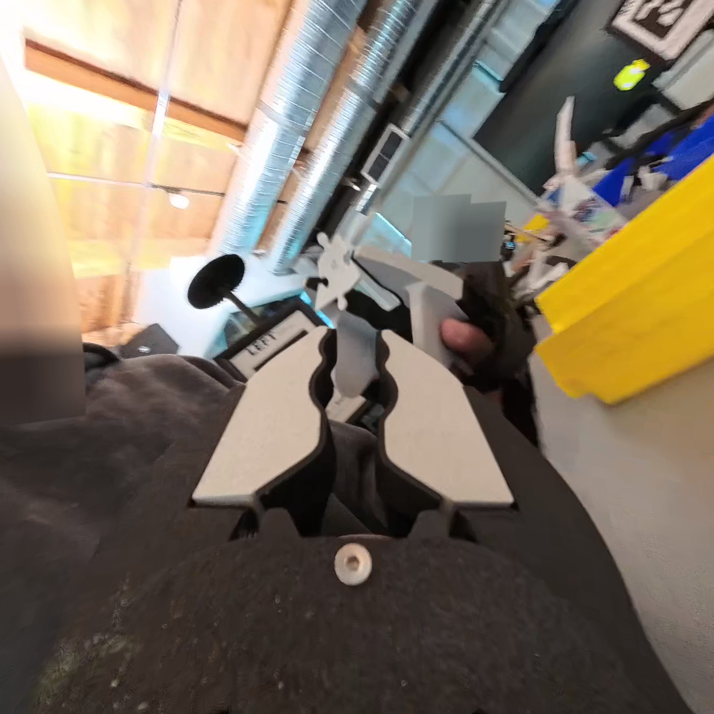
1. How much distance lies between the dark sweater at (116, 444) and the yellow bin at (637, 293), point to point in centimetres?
48.0
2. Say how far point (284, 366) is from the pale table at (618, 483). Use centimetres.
30.2
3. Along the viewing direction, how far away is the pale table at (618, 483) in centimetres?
24.9
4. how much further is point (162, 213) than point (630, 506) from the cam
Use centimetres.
278.4
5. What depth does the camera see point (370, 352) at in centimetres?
18.6
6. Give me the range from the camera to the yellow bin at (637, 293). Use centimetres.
26.9
